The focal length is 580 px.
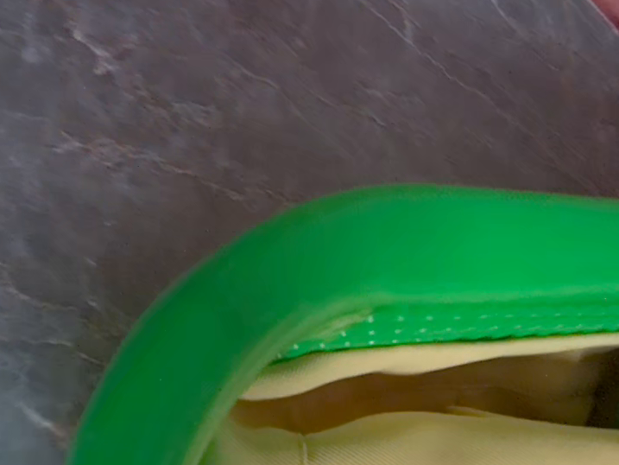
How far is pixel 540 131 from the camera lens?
1.021 feet

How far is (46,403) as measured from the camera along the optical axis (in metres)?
0.166

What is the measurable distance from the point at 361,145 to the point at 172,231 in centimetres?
8.9

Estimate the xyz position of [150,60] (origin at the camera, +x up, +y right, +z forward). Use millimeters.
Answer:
(59, -57, 209)

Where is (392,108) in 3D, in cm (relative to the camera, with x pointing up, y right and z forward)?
(4.7, 2.9, 26.7)

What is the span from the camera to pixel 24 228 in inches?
6.77

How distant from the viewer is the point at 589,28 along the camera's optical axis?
0.344m

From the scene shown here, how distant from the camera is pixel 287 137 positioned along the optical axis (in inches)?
9.30

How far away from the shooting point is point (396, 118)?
26.8 centimetres

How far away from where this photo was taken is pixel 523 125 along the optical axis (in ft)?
1.005

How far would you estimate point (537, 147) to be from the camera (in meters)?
0.309

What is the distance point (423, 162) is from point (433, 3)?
0.229 feet

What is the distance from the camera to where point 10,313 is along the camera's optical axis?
16.5cm

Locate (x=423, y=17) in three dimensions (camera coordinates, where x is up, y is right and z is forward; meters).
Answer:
(0.087, 0.043, 0.287)
